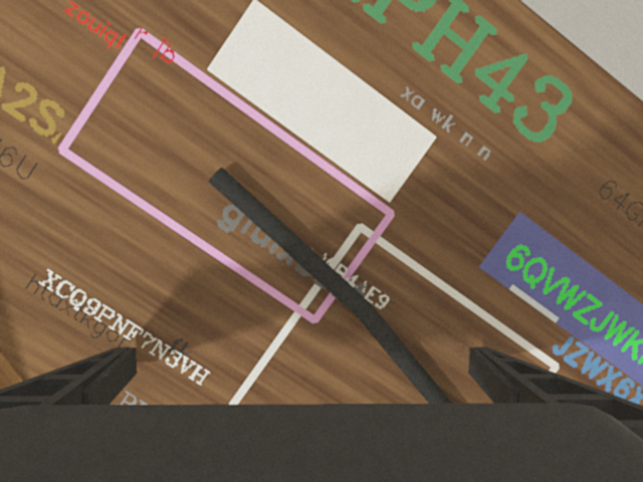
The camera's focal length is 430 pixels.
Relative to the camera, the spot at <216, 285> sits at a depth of 5.7 inches.
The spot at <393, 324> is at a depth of 5.9 inches.
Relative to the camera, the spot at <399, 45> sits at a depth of 5.5 inches.
